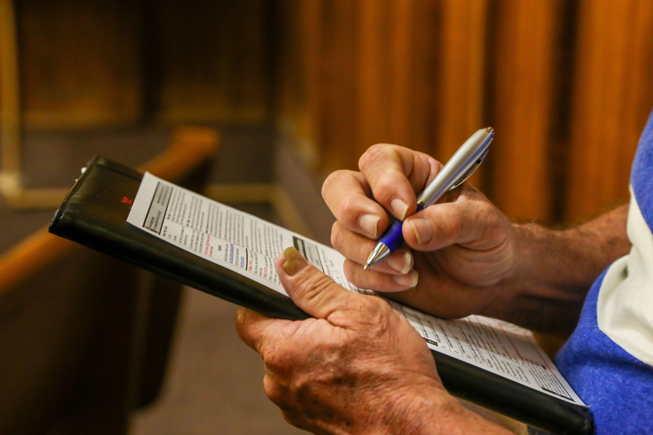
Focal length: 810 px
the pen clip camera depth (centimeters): 48.7
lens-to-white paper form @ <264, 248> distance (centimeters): 48.0
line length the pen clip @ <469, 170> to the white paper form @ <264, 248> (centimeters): 13.1
